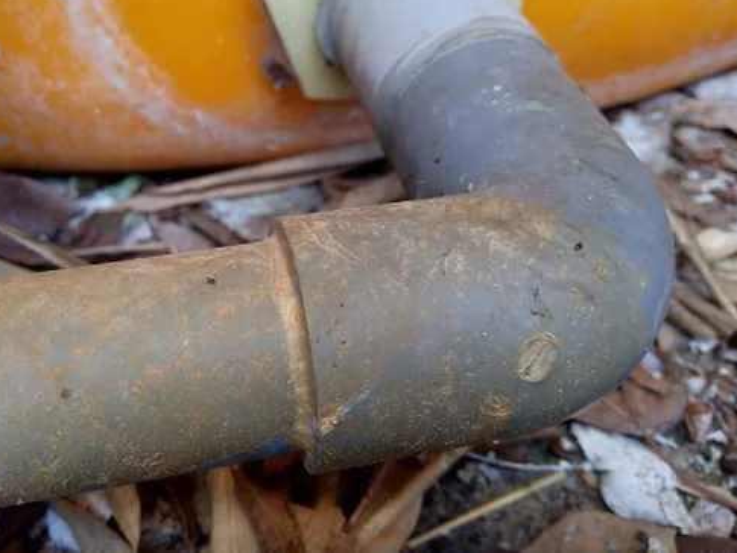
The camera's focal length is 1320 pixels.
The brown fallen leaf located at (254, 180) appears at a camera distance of 394 millimetres.
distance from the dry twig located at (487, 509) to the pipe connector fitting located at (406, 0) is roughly 126 millimetres
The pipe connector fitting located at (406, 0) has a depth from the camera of 316 millimetres.
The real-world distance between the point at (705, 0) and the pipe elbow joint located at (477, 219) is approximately 165 millimetres.
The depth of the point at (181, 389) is 242 millimetres.
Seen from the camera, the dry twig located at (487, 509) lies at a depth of 325 millimetres.
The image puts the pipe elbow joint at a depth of 257 millimetres.
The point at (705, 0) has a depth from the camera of 384 millimetres.
